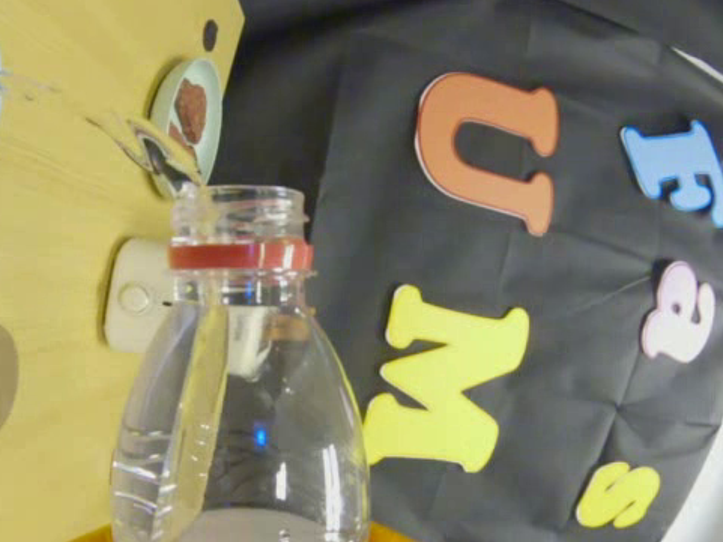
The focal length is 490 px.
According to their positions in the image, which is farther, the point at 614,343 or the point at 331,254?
the point at 614,343

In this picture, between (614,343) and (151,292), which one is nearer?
(151,292)

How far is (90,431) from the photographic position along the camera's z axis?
0.474 metres

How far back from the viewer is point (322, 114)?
2.662 feet

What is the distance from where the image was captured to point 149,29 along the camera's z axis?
16.95 inches

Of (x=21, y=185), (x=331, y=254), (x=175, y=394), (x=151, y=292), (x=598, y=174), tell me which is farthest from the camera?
(x=598, y=174)

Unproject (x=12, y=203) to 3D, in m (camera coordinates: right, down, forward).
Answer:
(-0.243, -0.066, 0.287)

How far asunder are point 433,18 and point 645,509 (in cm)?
140.2

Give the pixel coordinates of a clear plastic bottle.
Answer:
(241, 467)

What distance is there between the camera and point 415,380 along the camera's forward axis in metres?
0.847

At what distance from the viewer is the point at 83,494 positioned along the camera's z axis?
18.28 inches

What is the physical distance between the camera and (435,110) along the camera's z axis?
857 millimetres

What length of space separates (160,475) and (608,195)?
106.4 centimetres

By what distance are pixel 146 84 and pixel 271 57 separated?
0.402 m

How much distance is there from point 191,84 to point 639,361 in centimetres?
104.9

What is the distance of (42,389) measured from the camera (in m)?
0.363

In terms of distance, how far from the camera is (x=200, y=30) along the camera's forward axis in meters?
0.572

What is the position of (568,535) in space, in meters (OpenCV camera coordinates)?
(0.548, 0.681, 0.950)
